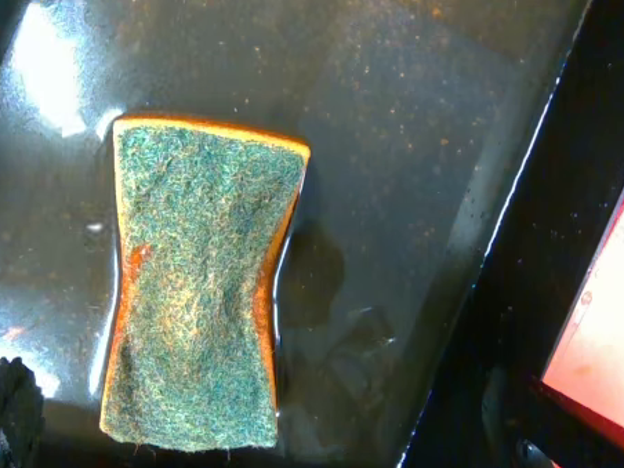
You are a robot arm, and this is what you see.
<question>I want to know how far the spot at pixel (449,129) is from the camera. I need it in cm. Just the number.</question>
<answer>16.1</answer>
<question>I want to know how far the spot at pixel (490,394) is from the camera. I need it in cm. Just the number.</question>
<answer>9.8</answer>
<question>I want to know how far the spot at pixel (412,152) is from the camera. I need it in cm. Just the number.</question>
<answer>16.0</answer>
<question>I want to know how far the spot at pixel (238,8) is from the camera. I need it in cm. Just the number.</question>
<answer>14.0</answer>
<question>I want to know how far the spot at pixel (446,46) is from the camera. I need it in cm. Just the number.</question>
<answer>15.6</answer>
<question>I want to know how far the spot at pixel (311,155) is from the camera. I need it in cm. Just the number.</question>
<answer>15.2</answer>
